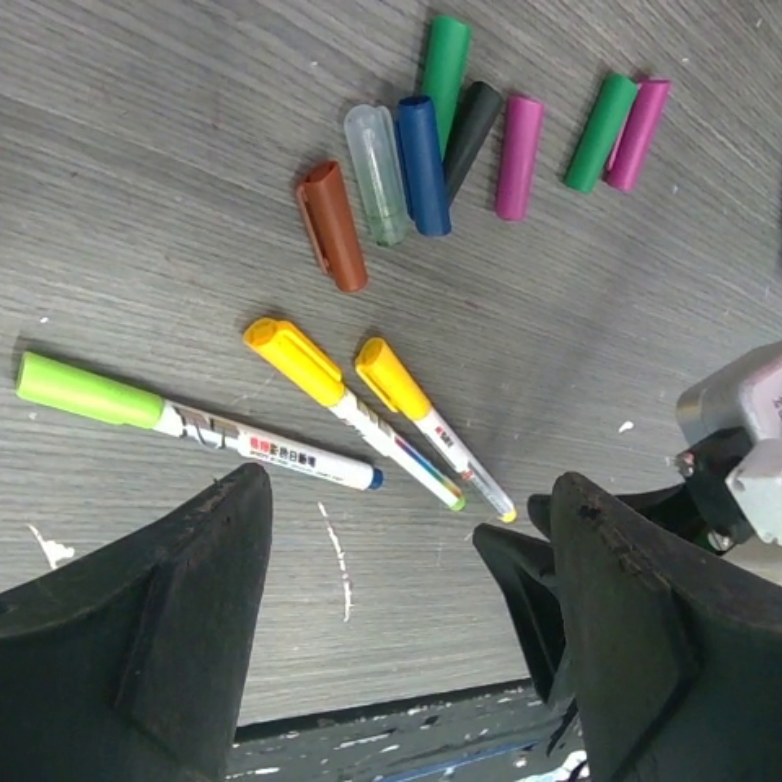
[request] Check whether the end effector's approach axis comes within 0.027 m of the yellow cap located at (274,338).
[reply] No.
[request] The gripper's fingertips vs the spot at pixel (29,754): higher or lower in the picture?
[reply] Higher.
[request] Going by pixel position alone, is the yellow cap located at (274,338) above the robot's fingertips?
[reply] Yes.
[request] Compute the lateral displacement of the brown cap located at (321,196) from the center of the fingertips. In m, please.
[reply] left 0.026
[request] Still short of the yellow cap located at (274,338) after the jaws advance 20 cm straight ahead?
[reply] No.
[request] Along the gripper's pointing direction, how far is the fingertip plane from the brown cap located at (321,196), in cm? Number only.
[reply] 9.4
